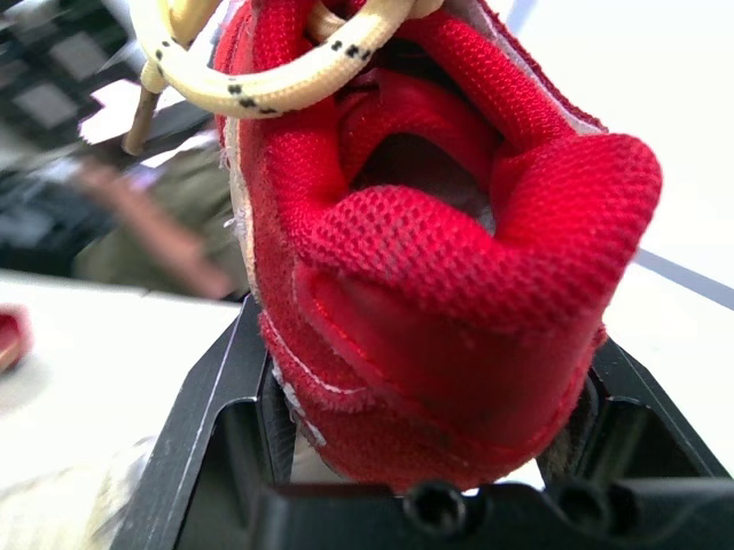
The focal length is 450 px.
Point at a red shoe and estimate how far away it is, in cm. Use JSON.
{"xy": [431, 335], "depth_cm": 5.3}
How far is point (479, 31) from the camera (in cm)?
6.3
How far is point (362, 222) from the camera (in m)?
0.053
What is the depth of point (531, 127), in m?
0.061
